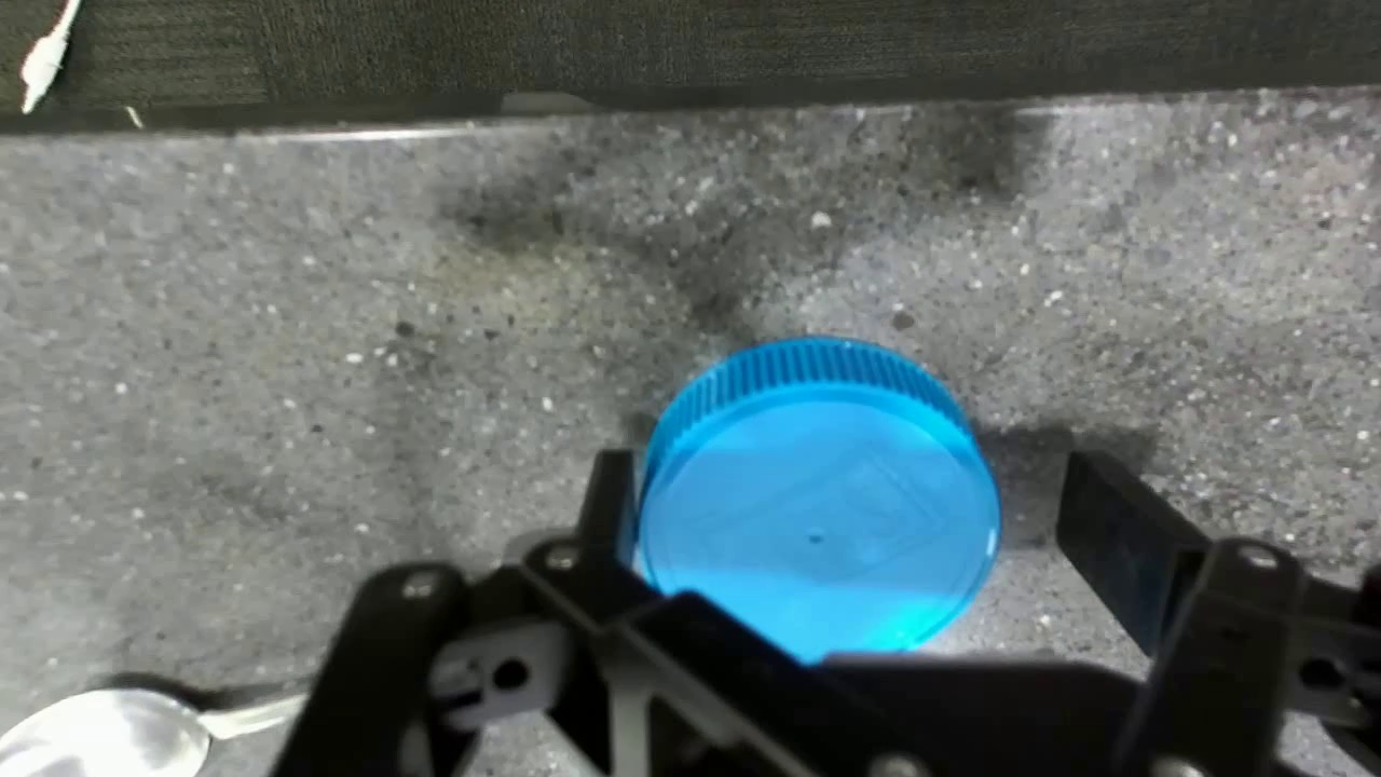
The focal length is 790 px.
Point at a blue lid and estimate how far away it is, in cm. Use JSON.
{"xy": [820, 502], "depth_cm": 14.6}
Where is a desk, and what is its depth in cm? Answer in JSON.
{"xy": [270, 356], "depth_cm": 16.2}
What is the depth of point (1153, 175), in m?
0.14
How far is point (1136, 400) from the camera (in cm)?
16.2
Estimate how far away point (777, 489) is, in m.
0.14
